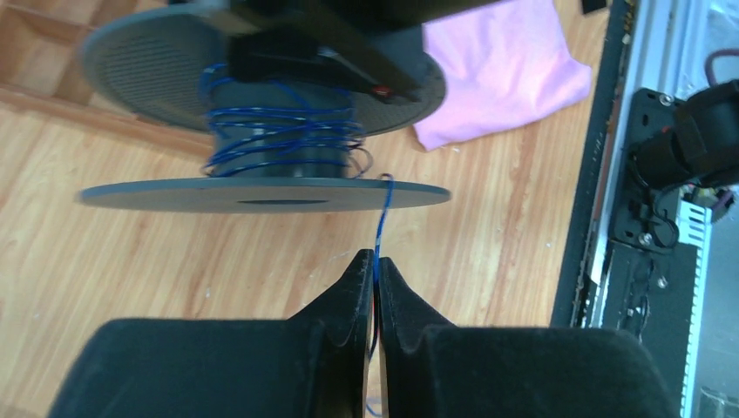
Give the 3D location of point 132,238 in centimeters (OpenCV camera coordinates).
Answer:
(-25.3, 2.6, 38.7)

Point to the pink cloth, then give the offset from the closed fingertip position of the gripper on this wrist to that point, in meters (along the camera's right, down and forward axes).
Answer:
(505,70), offset (0.148, -0.181, 0.276)

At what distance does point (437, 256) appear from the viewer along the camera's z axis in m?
0.41

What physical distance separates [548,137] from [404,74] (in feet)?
1.28

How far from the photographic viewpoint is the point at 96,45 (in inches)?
5.97

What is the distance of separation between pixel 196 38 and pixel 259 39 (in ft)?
0.11

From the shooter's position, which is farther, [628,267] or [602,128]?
[602,128]

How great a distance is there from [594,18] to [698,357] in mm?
424

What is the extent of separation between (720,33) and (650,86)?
135 millimetres

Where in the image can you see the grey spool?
(261, 193)

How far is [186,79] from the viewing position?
18.7 centimetres

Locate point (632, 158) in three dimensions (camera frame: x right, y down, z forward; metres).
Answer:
(0.299, -0.063, 0.436)

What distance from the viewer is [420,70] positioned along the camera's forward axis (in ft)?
0.41

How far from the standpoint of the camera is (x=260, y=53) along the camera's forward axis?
0.489 feet

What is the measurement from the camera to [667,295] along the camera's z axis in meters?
0.41

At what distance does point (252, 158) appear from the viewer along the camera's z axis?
18.9 centimetres

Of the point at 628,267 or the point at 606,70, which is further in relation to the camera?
the point at 606,70

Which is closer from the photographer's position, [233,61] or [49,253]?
[233,61]

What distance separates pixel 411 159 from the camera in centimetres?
42.8
